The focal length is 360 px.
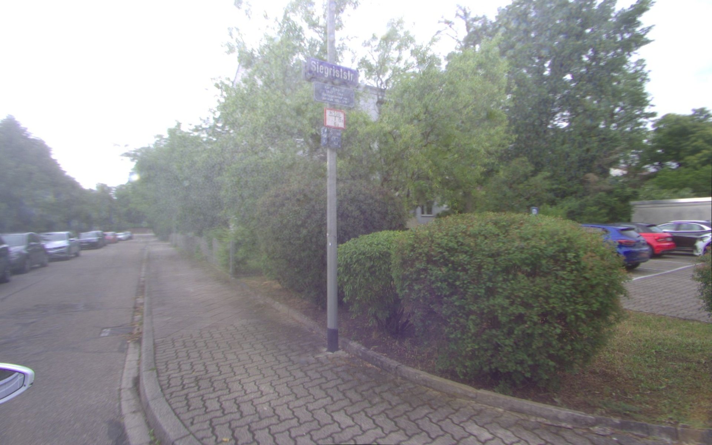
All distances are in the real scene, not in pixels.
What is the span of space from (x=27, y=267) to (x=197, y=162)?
7102 millimetres

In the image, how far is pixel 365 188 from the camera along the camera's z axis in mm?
5684

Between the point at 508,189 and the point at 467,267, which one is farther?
the point at 508,189

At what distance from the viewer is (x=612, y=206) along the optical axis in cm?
2007

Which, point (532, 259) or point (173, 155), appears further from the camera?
point (173, 155)

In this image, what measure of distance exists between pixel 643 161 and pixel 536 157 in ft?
92.7

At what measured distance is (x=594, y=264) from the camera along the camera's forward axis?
8.50 ft

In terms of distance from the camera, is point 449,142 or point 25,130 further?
point 25,130

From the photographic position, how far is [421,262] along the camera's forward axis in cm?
318

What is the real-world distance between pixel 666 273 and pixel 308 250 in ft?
38.7

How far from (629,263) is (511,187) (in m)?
14.7

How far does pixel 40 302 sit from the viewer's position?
7.66m

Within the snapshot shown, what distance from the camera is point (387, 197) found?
5677 millimetres

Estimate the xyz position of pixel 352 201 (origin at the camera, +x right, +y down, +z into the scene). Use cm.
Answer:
(-6, -39, 520)

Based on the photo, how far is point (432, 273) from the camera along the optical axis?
10.0ft

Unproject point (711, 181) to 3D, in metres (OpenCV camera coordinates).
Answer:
(31.74, -4.11, 32.59)

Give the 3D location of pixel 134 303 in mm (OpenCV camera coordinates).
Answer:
(-4744, 1532, 7771)

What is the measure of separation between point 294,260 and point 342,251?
1252 mm

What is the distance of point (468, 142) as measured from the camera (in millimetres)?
7075

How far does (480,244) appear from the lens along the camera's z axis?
112 inches

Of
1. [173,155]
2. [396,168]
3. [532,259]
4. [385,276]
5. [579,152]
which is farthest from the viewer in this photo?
[579,152]

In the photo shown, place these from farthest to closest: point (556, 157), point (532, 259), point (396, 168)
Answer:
point (556, 157) > point (396, 168) > point (532, 259)

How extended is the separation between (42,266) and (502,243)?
18711 millimetres
